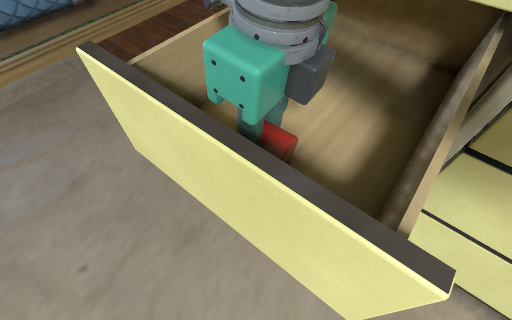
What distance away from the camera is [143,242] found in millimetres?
625

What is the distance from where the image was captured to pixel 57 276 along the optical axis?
580 millimetres

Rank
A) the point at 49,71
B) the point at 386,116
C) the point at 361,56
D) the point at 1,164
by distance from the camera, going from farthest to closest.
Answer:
1. the point at 49,71
2. the point at 1,164
3. the point at 361,56
4. the point at 386,116

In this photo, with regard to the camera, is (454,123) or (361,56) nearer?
(454,123)

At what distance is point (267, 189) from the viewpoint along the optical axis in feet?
0.520

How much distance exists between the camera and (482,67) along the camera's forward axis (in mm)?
248

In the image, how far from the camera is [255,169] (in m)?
0.153

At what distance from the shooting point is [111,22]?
1.202 metres

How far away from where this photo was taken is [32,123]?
2.777 ft

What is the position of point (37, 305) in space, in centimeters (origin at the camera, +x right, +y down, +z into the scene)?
(-45.9, 30.6, 54.7)

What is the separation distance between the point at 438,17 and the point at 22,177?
3.325 ft

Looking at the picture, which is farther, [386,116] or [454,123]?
[386,116]

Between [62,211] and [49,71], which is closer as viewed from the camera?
[62,211]

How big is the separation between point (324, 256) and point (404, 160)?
19.6 centimetres

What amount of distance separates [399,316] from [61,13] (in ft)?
5.743

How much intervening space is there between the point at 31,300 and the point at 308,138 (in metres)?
0.672

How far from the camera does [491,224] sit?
15.72 inches

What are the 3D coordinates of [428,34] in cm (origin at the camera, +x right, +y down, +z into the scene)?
(26.2, -19.0, 39.5)

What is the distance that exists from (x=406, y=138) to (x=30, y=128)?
1.046 meters

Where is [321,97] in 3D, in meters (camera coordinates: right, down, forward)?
(0.092, -0.088, 0.366)

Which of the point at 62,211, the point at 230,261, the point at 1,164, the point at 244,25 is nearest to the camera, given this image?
the point at 244,25

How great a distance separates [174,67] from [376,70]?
0.989 feet

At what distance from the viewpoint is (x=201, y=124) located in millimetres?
172
